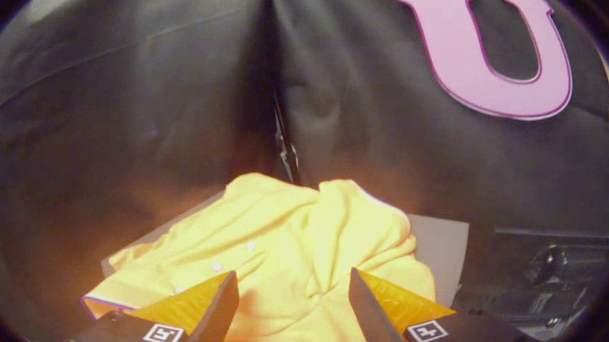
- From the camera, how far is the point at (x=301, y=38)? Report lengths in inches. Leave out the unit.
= 14.4
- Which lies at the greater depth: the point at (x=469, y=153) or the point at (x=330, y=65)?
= point at (x=330, y=65)
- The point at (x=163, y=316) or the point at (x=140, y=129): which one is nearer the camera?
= point at (x=163, y=316)
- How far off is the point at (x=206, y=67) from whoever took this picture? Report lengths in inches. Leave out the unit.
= 15.0
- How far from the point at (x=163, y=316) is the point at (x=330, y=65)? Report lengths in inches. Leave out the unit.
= 16.7
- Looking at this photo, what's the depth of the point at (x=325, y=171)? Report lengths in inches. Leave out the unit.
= 19.6
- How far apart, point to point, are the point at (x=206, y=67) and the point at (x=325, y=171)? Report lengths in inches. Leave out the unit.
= 13.6
